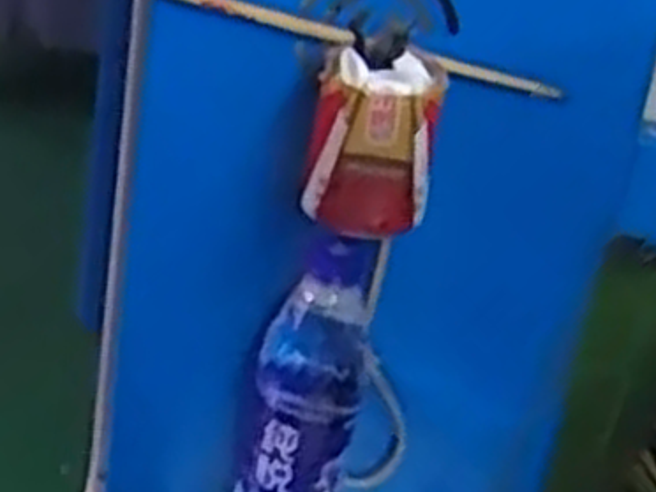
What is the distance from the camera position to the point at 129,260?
0.828 metres

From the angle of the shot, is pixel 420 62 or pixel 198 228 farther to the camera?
pixel 198 228

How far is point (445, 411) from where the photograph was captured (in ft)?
2.853

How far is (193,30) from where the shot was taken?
743mm

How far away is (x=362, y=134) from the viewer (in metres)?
0.677

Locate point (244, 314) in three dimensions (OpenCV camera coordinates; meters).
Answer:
(-0.051, 0.041, 0.819)

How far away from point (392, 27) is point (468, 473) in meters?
0.306

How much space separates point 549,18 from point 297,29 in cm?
15.9

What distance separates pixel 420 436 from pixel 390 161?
252 mm

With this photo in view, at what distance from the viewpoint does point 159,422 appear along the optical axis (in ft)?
2.811

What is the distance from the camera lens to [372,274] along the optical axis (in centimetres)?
78.1

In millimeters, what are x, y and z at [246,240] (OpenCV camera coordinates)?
(-49, -3, 791)

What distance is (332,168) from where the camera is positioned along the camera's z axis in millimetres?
691

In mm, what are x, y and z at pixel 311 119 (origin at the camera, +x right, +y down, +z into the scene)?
(-9, -70, 739)

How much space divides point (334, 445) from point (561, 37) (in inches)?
10.74

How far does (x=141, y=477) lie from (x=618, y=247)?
0.330 meters

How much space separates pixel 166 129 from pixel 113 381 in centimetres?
17.7

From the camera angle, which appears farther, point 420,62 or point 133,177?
point 133,177

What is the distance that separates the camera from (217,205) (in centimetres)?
78.9

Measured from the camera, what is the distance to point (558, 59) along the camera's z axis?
2.578ft
